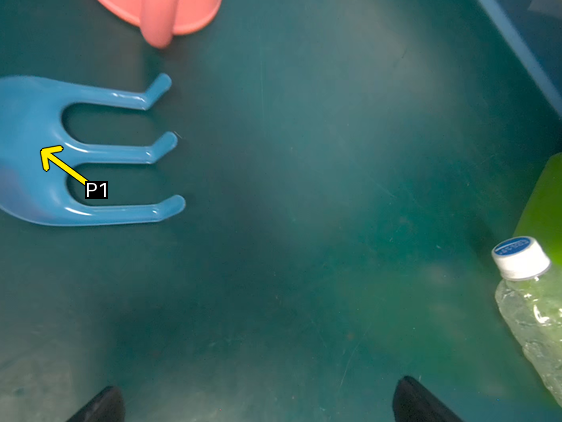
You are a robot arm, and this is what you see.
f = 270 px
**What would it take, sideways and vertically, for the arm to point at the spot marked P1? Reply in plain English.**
Translate 100 millimetres left and 66 millimetres up.

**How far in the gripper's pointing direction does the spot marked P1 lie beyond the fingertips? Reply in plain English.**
74 millimetres along the approach axis.

